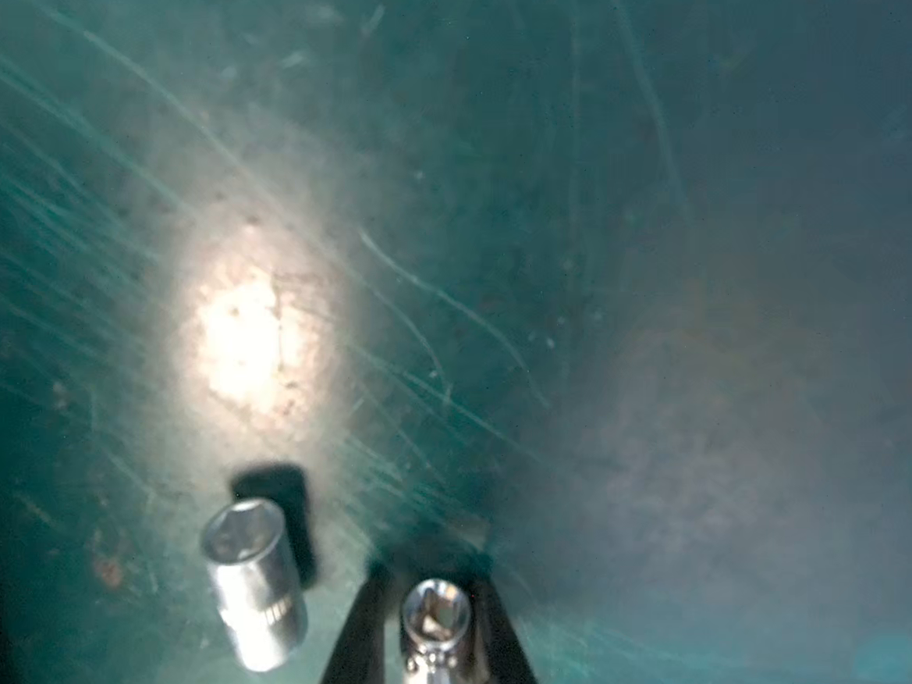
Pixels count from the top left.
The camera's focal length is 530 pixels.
Q1. Where do I need to move, side to side and up and down, to be pointing at the wider socket at (253, 591), in mm? Use signs: + is right and down.
A1. (-23, -22)

Q2. How far across, left or right, is the narrow socket at (432, 650) from the jaws, in mm? Use signs: + is right.
A2. +4

